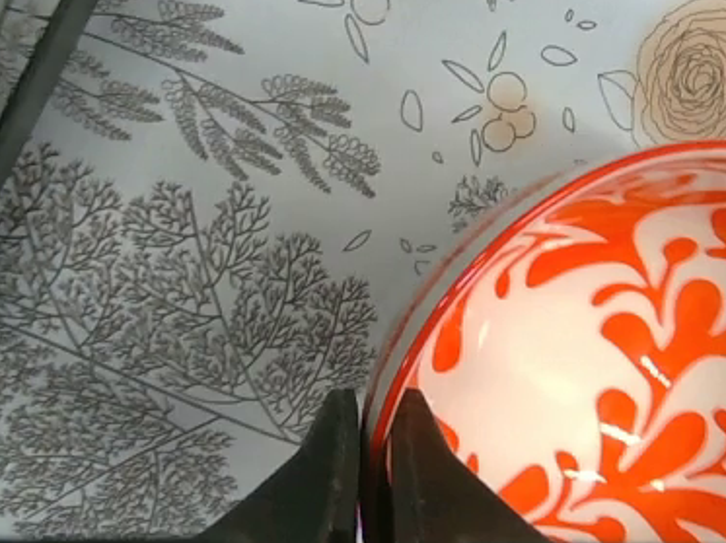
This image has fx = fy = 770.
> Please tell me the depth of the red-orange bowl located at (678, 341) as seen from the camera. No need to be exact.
7 inches
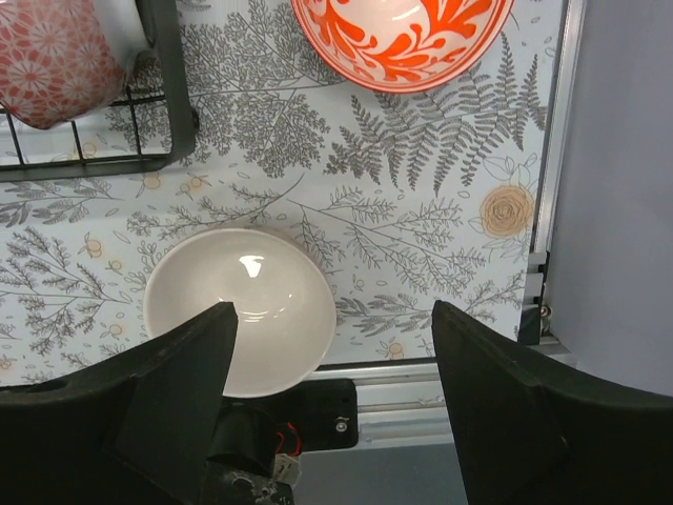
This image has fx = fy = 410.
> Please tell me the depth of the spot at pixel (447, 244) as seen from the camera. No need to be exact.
12 inches
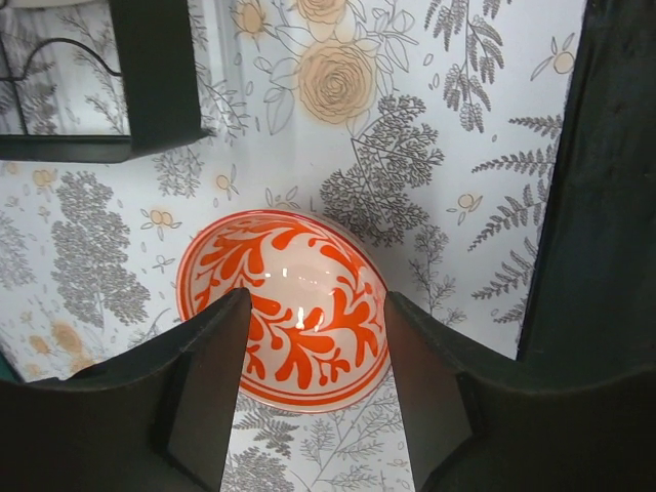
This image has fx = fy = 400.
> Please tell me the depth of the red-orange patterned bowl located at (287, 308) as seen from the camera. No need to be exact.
9 inches
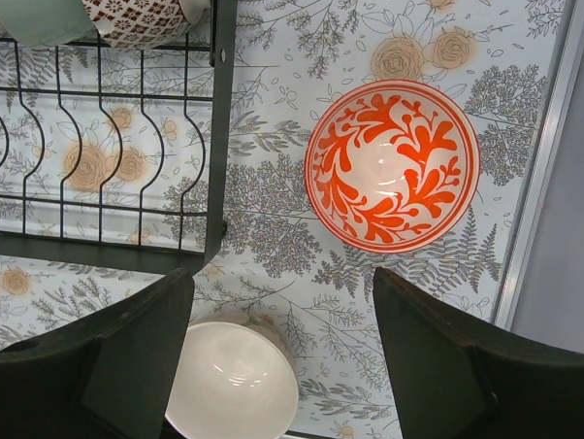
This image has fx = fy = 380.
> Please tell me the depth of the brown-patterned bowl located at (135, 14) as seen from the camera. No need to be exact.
9 inches
